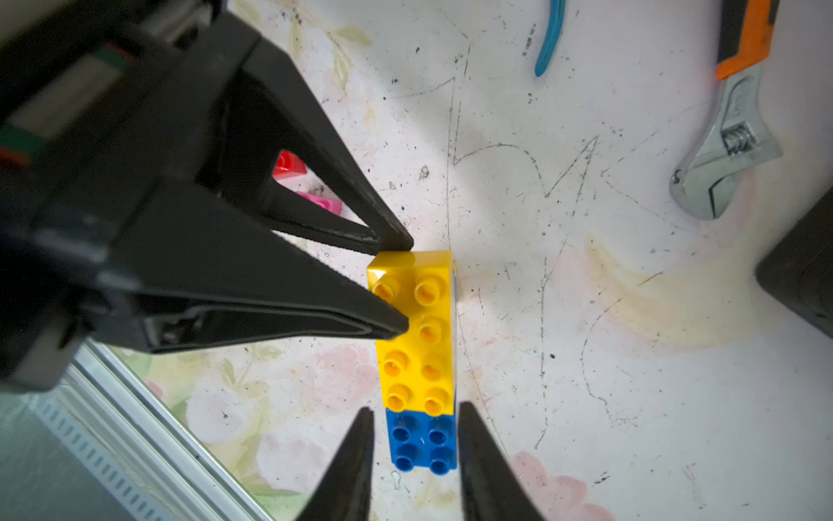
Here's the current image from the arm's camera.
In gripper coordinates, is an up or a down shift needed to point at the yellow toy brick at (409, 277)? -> Up.
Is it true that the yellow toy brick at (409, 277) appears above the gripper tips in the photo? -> Yes.
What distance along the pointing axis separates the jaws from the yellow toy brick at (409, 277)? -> 33 mm.
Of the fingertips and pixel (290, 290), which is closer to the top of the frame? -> Pixel (290, 290).
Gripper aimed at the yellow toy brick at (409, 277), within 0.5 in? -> No.
